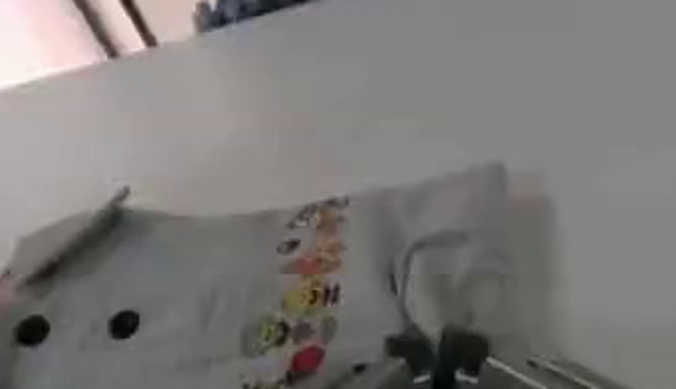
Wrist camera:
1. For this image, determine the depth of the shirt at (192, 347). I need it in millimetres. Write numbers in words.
two hundred ninety-five millimetres
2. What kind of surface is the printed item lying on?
A plain, pale flat surface
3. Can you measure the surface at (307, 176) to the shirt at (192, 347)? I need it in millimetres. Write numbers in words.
one hundred thirty-one millimetres
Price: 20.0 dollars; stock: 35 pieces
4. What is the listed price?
The listed price is 20.0 dollars.
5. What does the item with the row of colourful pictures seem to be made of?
It seems to be made of soft fabric.
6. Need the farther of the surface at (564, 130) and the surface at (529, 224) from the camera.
the surface at (564, 130)
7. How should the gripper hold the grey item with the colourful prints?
Pinch an edge gently
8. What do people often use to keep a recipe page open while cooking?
A cookbook stand
